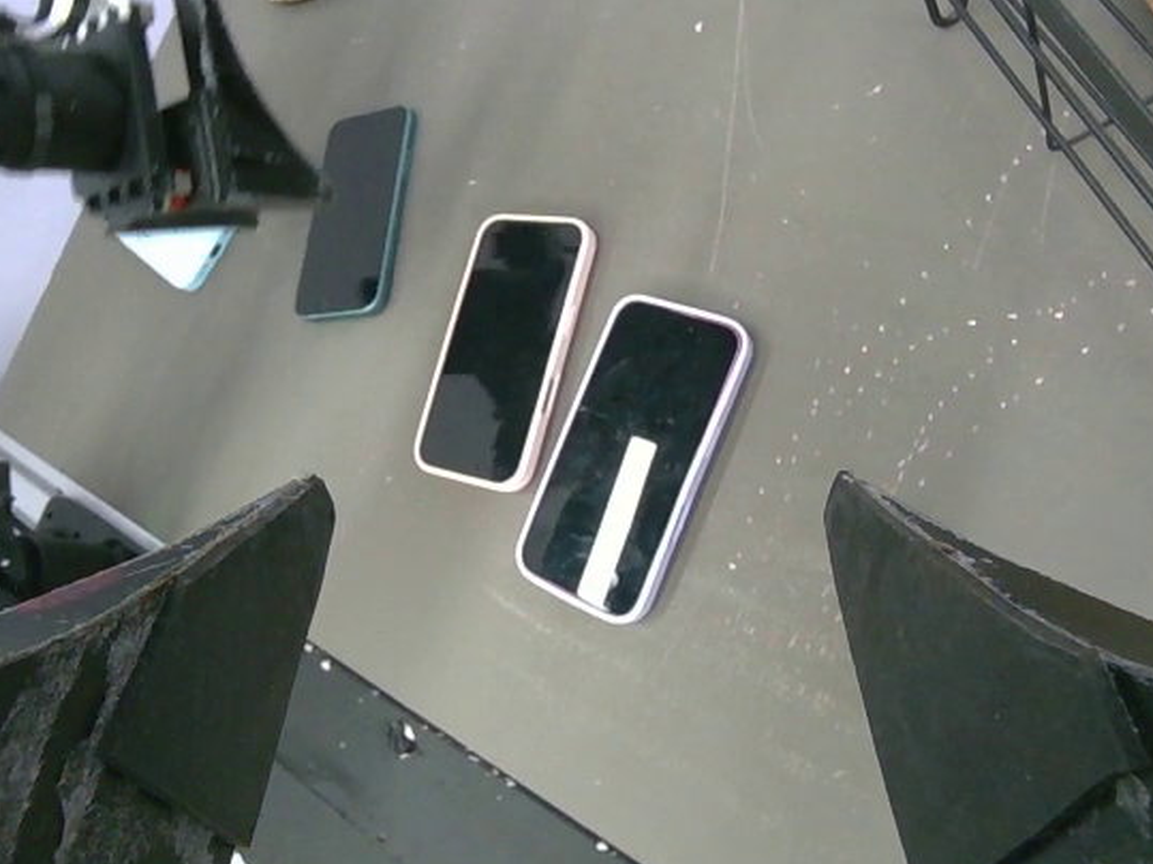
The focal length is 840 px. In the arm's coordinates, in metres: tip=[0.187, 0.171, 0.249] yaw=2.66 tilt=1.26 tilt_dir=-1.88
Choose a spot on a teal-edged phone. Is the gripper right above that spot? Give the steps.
Teal-edged phone: at (354, 229)
Where the gripper would land: (840, 602)
Gap right in the picture: about -0.284 m
Gap up in the picture: about 0.242 m
Picture right, in the arm's axes = (cos(yaw), sin(yaw)) = (cos(2.66), sin(2.66)) = (-0.886, 0.463)
Picture up, in the arm's axes = (-sin(yaw), cos(yaw)) = (-0.463, -0.886)
Move = gap right * picture right + gap up * picture up = -0.284 * (-0.886, 0.463) + 0.242 * (-0.463, -0.886) = (0.140, -0.346) m
New position = tip + move = (0.187, 0.171) + (0.140, -0.346) = (0.327, -0.175) m
Distance to move = sqrt(0.140^2 + (-0.346)^2) = 0.373 m
Lined up (within 0.02 m)? 0.373 >= 0.02, so no
